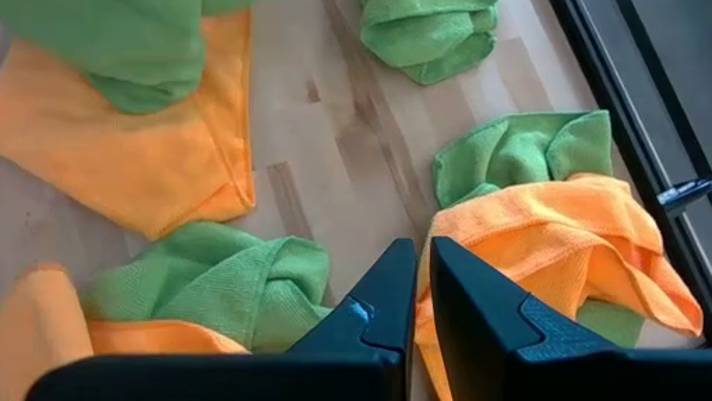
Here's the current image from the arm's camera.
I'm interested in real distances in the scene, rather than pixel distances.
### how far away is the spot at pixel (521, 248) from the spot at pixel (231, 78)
About 26.6 cm apart.

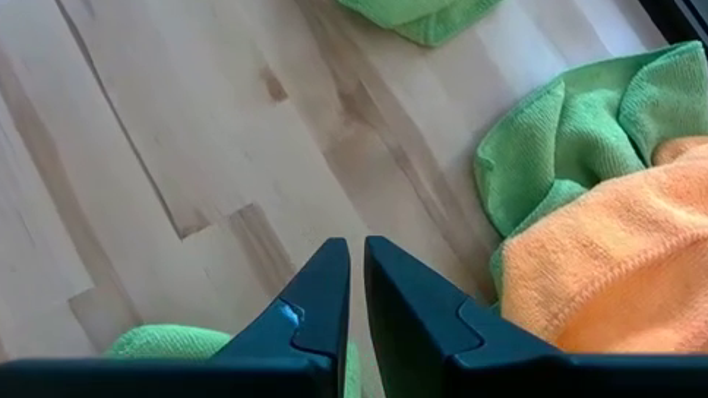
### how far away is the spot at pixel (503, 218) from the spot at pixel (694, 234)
About 8.6 cm apart.

